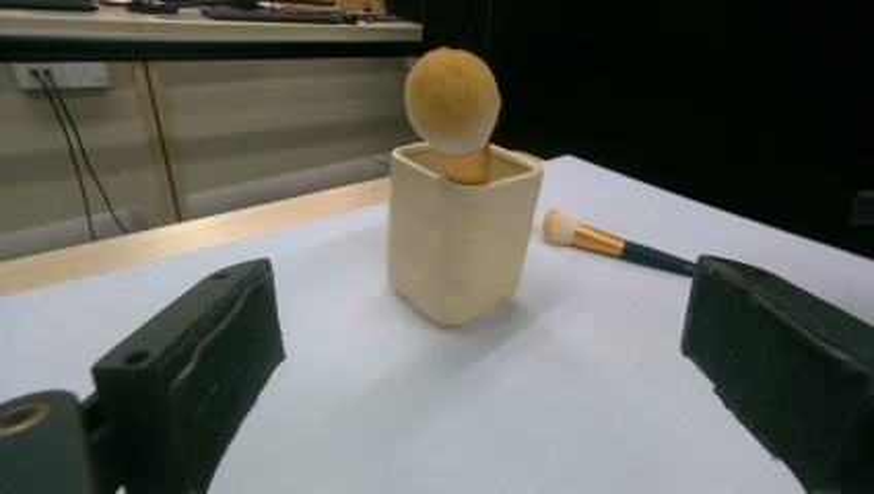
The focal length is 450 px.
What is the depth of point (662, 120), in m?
0.834
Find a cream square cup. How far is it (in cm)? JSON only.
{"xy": [460, 239], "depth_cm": 27.0}
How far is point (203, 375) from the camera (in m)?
0.067
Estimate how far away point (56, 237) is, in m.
1.178
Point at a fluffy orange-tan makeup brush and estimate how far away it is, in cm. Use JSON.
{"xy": [454, 101], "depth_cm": 20.4}
